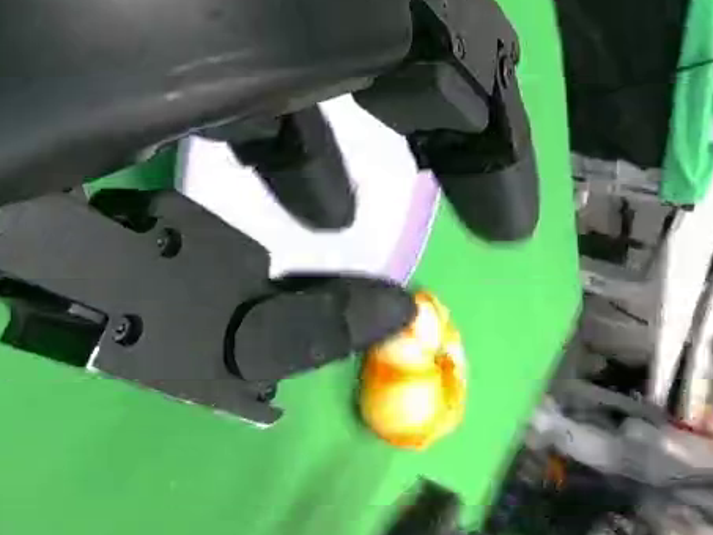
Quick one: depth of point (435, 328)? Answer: 0.451 metres.
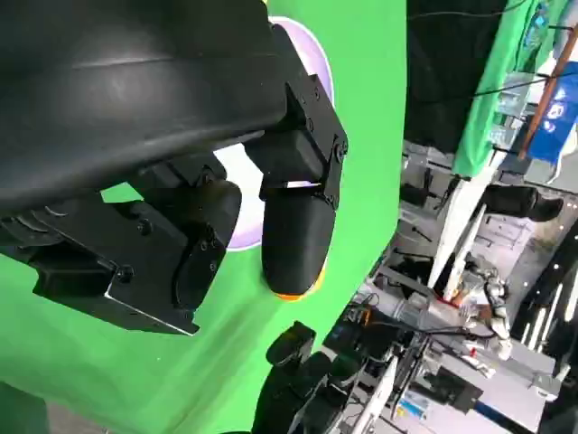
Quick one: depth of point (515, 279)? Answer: 3.656 metres.
